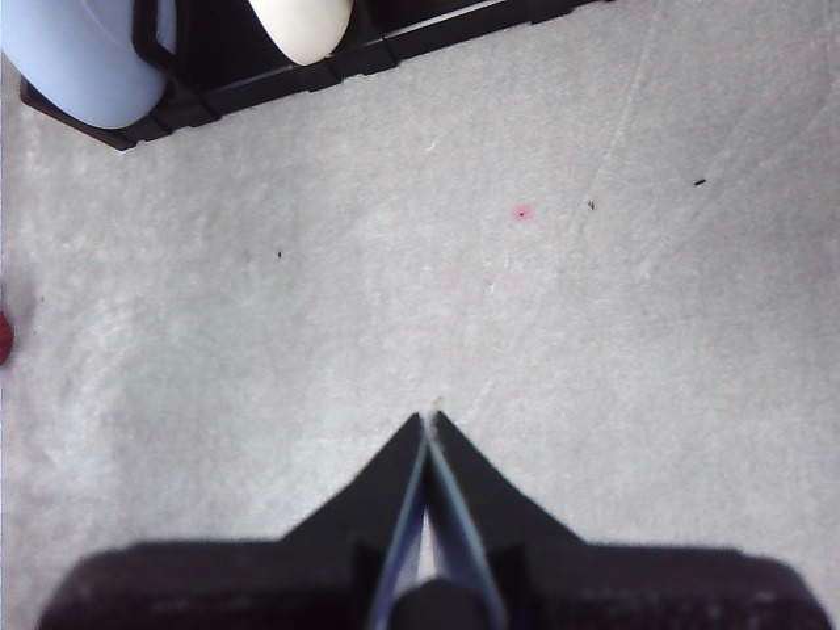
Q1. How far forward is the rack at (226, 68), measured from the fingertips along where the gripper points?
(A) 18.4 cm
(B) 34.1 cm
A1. B

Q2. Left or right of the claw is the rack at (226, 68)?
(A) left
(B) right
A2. A

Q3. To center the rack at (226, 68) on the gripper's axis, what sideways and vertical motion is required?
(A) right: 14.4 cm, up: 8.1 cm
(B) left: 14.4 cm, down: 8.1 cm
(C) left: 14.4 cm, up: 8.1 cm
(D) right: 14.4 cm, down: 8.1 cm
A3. C

